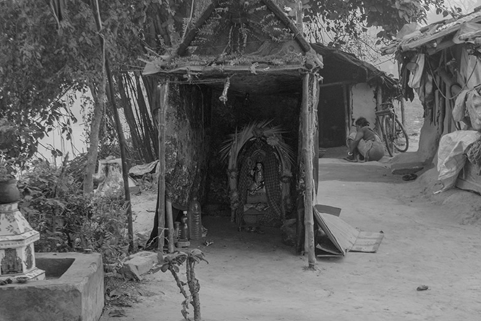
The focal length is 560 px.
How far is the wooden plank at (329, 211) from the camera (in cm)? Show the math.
Endpoints: (314, 206), (341, 212)
Actual span ≈ 36.9 cm
Apparent span = √((341 − 314)² + (212 − 206)²) = 28 px
Depth = focal length × actual span / apparent span = 560 × 36.9 / 28 = 738.0 cm
